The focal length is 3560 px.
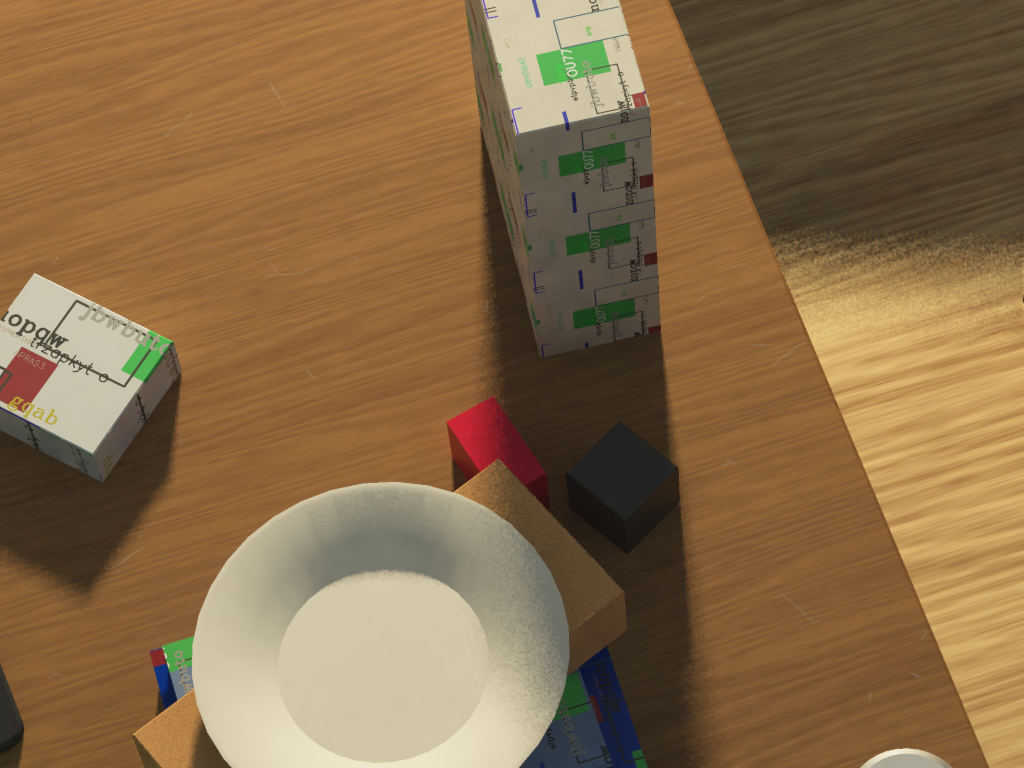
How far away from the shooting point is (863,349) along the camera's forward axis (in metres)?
2.637

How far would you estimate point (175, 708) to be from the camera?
5.293 feet

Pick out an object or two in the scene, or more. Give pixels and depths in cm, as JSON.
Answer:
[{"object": "plate", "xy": [381, 637], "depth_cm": 162.0}]

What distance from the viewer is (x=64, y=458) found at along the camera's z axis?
1771 millimetres

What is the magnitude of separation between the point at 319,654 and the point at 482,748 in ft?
0.299

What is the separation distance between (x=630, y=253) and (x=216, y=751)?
1.049 feet

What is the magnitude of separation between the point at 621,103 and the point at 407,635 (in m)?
0.261

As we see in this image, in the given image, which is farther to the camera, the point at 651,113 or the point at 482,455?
the point at 651,113

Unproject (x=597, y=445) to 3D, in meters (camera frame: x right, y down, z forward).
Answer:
(0.041, 0.030, 1.720)

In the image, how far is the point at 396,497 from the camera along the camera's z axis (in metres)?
1.639

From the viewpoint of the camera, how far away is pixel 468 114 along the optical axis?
1.862 meters

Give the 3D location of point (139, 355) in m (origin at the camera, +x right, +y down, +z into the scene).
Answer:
(-0.185, -0.014, 1.770)

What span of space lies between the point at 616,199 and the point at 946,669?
27.4 centimetres

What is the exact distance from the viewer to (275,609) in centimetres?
162.5

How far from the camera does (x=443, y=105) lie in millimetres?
1866

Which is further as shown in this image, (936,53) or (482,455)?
(936,53)

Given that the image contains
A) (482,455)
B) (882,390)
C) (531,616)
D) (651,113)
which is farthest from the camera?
(882,390)

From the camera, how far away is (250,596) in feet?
5.327
